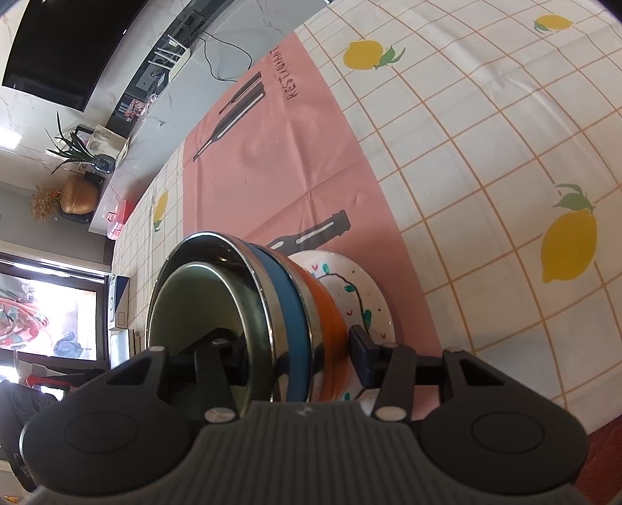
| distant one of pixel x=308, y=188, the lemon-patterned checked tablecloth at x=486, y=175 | Pixel x=308, y=188. |
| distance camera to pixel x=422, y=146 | 20 centimetres. |
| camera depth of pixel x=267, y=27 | 102 centimetres. |
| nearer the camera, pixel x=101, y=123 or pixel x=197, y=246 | Pixel x=197, y=246. |
